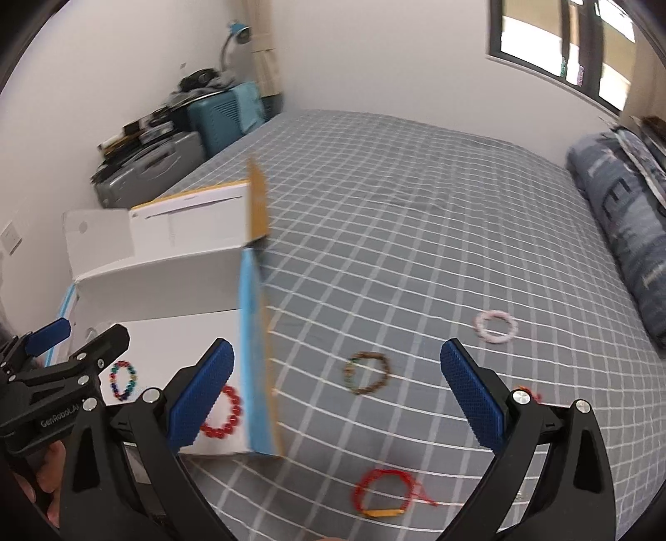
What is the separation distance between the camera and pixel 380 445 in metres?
0.24

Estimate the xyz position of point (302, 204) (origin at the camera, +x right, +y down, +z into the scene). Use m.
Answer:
(-0.073, -0.158, 0.600)

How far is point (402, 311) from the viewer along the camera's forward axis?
1.224ft

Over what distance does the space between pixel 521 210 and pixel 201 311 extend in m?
0.83

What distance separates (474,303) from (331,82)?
113.4 cm

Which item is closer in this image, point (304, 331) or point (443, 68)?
point (304, 331)

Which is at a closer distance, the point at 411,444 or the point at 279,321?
the point at 411,444

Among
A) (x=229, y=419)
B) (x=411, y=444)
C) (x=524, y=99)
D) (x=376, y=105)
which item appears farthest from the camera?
(x=376, y=105)

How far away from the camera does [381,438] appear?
0.24 metres

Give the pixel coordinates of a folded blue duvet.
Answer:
(625,216)

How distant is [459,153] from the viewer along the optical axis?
2.603 feet

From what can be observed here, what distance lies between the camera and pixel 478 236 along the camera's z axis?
51.0 cm

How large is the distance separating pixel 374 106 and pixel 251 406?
1204mm

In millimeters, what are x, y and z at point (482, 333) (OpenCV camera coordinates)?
(222, 93, 326)

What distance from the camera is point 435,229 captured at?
20.59 inches

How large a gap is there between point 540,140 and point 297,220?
3.578ft

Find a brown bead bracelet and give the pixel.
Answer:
(366, 373)

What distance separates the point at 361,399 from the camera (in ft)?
0.92

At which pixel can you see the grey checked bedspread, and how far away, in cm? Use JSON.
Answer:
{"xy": [416, 208], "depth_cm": 58.5}

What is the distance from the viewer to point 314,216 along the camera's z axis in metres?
0.56

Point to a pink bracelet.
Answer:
(496,327)

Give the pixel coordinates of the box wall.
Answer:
(254,354)

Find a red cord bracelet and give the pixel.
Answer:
(385, 494)
